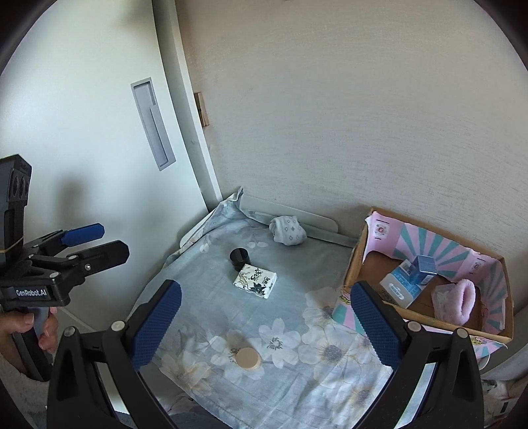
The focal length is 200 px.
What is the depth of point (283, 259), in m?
0.36
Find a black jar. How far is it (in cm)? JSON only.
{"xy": [240, 257], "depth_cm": 34.9}
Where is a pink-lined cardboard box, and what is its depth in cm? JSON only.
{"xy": [354, 264], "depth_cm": 23.1}
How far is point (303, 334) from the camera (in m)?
0.26
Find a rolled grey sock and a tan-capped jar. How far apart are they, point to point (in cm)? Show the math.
Rolled grey sock: pixel (287, 230), depth ≈ 37.1 cm
Tan-capped jar: pixel (248, 359), depth ≈ 21.6 cm
Offset across the image ≈ 17.5 cm
Depth offset = 37.1 - 21.6 = 15.5 cm
Straight-line distance = √(offset across the image² + depth offset²) = √(17.5² + 15.5²) = 23.4 cm
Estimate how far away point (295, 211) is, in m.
0.41
